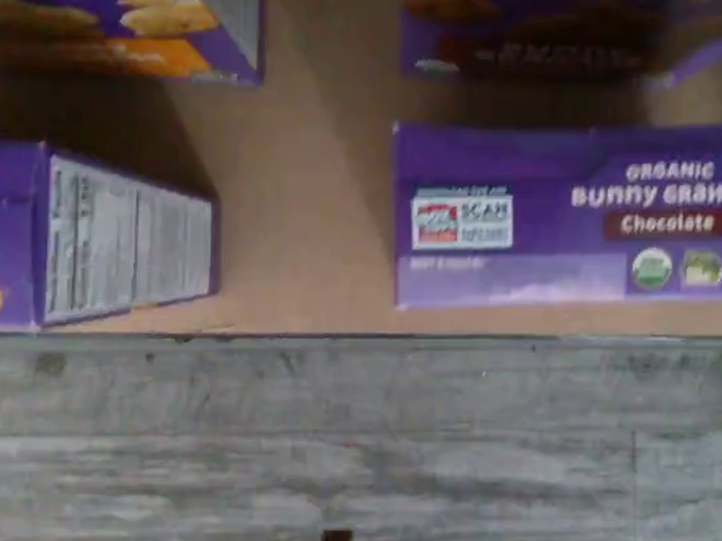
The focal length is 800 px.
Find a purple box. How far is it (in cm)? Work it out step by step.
Location: (85, 240)
Edge pixels: (99, 165), (99, 318)
Span in the image = 318 - 165 = 153 px
True span ≈ 4.5 cm
Distance = focal length × true span / span in the image = 800 × 4.5 / 153 = 23.5 cm
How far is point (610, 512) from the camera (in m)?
0.467
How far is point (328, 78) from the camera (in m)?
0.402
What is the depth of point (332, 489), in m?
0.464
